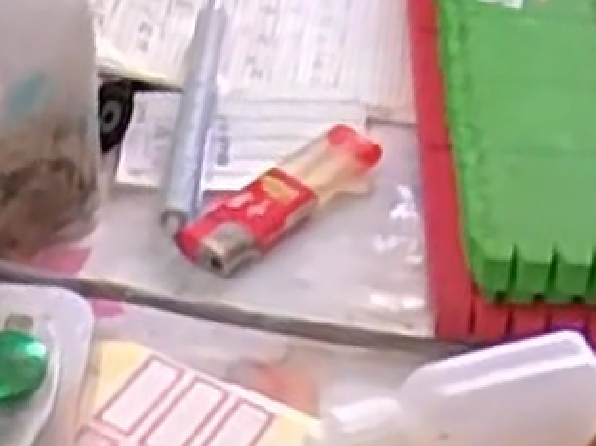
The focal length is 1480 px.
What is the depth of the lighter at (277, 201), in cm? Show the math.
Edge pixels: (188, 260), (376, 139)
Actual size ≈ 7.5 cm
Size in the image = √((376 - 188)² + (260 - 139)²) = 224 px
Depth = focal length × actual size / size in the image = 1480 × 7.5 / 224 = 49.6 cm
